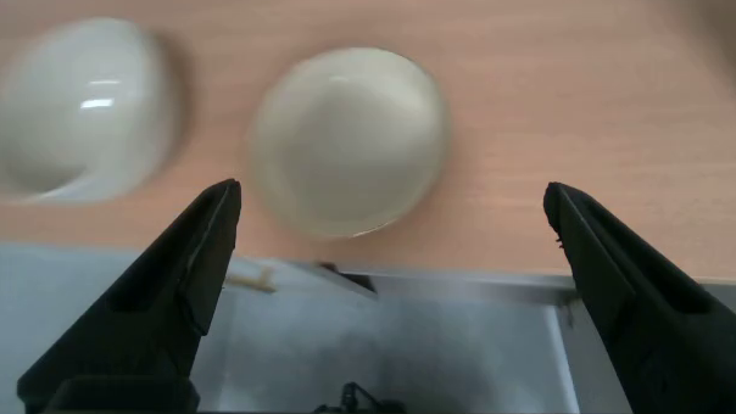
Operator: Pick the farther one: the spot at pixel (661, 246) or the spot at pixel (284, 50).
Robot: The spot at pixel (284, 50), I'd say.
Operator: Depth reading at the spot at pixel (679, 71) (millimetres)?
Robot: The camera is 234 mm from the spot at pixel (679, 71).
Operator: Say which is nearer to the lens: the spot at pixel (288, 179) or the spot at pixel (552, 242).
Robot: Going with the spot at pixel (552, 242).
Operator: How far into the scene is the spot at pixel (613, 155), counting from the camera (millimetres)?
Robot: The spot at pixel (613, 155) sits about 226 mm away.
